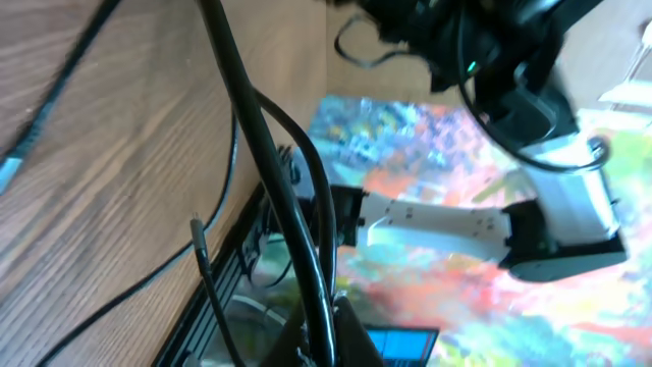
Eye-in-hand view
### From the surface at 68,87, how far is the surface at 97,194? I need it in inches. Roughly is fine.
About 3 inches

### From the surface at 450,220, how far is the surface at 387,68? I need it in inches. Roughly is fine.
About 22 inches

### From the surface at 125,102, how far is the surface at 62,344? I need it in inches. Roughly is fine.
About 7 inches

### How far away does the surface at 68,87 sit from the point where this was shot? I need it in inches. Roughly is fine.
About 8 inches

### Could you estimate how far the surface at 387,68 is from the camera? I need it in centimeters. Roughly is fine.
About 88 centimeters

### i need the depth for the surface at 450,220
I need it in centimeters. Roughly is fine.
About 44 centimeters

